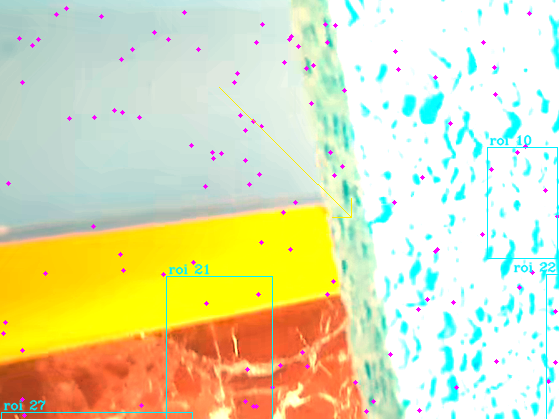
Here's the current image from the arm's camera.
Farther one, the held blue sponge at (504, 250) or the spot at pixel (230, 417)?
spot at pixel (230, 417)
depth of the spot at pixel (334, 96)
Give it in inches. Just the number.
3.5
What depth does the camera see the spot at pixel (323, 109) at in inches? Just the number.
3.7
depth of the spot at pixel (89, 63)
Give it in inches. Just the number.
14.2
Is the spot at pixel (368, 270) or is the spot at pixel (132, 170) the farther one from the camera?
spot at pixel (132, 170)
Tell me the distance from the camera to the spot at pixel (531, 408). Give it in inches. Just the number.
3.7
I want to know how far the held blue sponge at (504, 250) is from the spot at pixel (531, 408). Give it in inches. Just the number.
1.1
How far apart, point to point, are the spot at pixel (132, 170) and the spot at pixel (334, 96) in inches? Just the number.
9.9
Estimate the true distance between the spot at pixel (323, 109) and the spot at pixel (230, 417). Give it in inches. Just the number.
13.7
